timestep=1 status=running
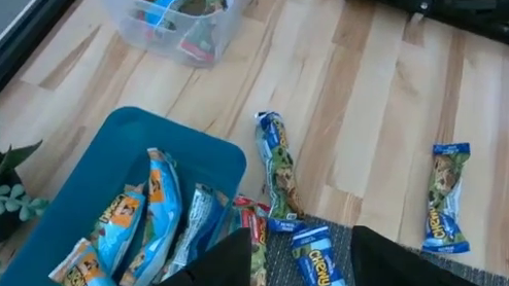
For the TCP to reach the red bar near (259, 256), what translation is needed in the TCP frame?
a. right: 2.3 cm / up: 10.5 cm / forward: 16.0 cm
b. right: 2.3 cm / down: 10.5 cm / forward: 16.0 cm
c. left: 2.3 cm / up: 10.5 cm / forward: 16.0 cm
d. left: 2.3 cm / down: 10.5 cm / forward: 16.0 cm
d
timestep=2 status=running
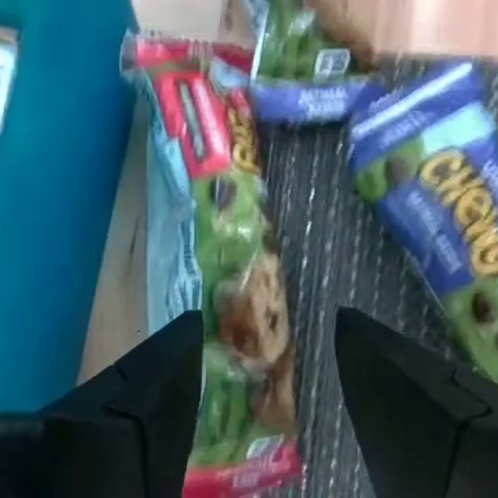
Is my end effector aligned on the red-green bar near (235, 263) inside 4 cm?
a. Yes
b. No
a
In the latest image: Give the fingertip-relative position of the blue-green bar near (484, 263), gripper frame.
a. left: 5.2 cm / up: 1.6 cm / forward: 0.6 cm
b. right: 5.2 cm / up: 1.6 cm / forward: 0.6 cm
b
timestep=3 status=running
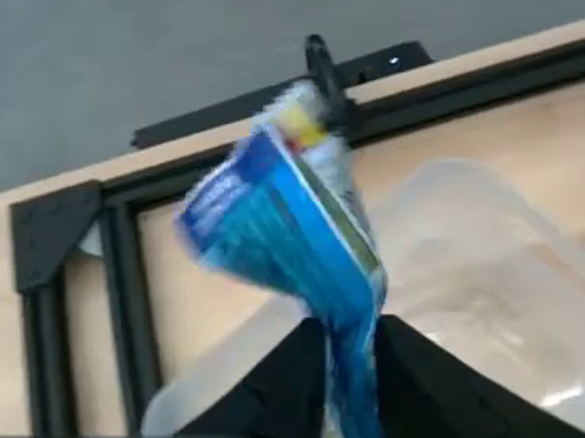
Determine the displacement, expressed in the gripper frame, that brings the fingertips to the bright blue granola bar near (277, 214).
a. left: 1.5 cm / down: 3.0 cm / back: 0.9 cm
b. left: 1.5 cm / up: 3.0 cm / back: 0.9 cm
b
